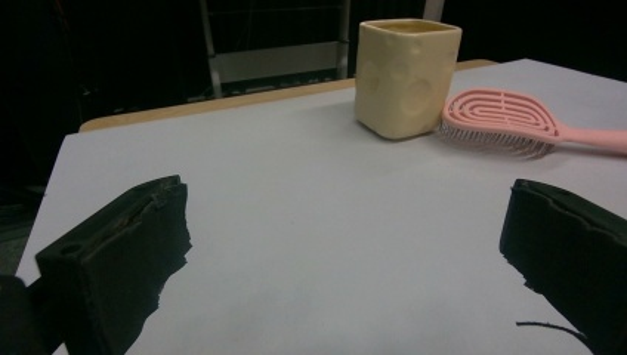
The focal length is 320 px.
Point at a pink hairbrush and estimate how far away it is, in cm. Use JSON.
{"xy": [497, 119], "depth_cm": 32.0}
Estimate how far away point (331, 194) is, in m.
0.271
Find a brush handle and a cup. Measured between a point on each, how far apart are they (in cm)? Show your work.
Brush handle: at (609, 139), depth ≈ 31.6 cm
Cup: at (408, 49), depth ≈ 29.3 cm
Gap in the image plane ≈ 22.1 cm
Depth gap = 31.6 − 29.3 = 2.3 cm
Total distance = √(gap in the image plane² + depth gap²) = √(22.1² + 2.3²) = 22.2 cm
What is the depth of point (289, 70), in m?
1.823
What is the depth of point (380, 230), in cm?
23.5
